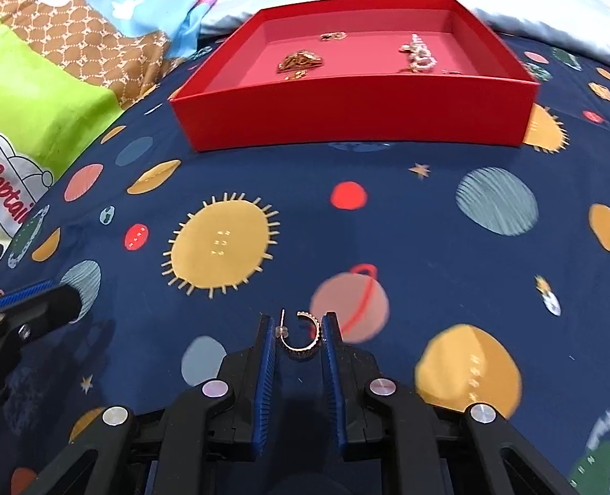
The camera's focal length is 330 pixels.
### Using depth, how far is the spot at 331,101 from the red tray at pixel 350,122?
Approximately 0.019 meters.

### Quick one: depth of the spot at 320,204?
About 0.184 meters from the camera.

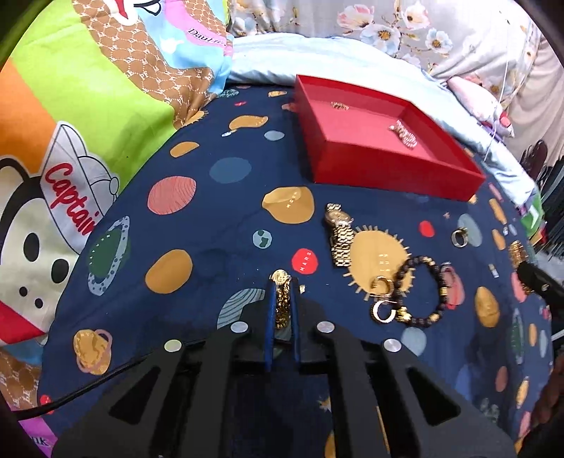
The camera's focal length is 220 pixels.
### Using depth, how far is the spot at 158,262 from the gold watch at pixel 340,234?
Approximately 0.135 meters.

### Quick one: depth of the gold watch at pixel 340,234?
About 0.158 meters from the camera.

